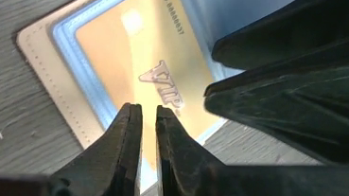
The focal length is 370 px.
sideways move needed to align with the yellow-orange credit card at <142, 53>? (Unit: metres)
The sideways correction needed to align the end effector with the yellow-orange credit card at <142, 53> is 0.003 metres to the left.
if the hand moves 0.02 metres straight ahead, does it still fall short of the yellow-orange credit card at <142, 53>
Yes
